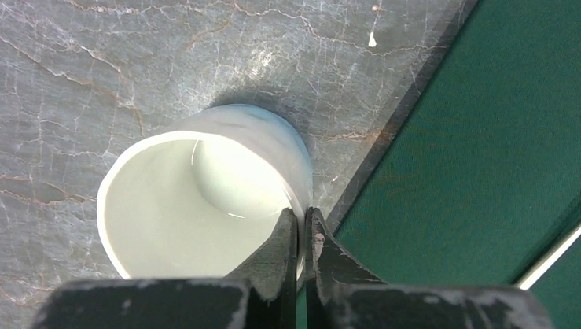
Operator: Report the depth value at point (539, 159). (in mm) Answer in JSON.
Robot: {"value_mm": 202}
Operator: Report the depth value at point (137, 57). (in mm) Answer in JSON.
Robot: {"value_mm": 207}
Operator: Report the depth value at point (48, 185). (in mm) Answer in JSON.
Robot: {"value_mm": 238}
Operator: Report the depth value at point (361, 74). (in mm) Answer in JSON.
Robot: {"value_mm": 200}
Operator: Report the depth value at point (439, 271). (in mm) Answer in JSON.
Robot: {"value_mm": 231}
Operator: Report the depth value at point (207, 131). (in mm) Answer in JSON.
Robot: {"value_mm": 131}
